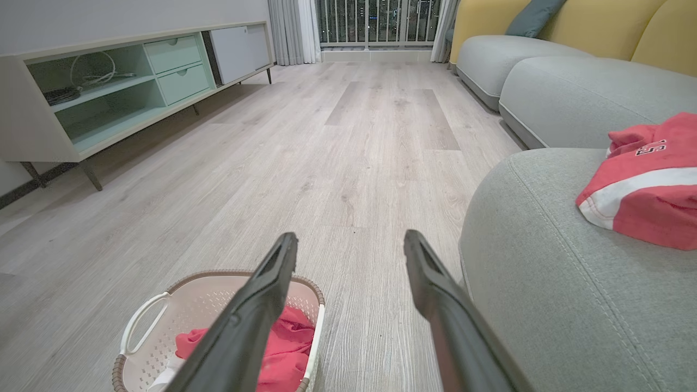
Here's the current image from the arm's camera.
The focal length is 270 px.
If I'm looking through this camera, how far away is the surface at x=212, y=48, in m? 1.733 m
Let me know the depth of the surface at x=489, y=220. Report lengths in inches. 17.9 in
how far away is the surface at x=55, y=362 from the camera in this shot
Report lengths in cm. 54.9 cm
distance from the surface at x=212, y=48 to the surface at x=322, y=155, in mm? 1147 mm
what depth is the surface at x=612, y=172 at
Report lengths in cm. 29.6 cm
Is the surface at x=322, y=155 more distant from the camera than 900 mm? yes
